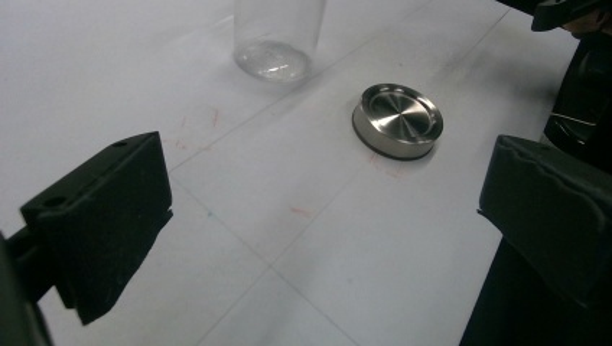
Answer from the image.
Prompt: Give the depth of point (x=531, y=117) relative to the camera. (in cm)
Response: ~32.5 centimetres

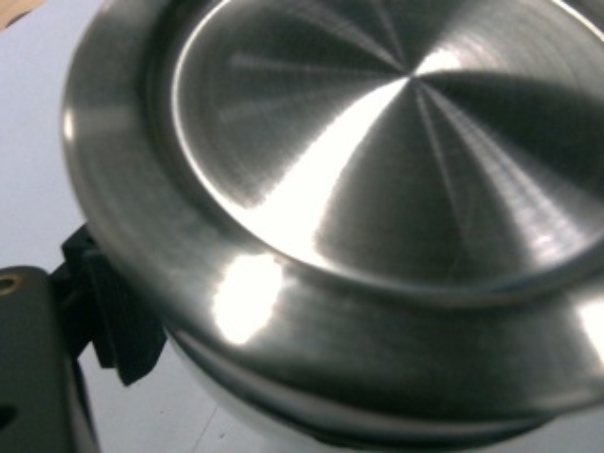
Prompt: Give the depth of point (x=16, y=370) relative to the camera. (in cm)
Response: ~6.0 centimetres

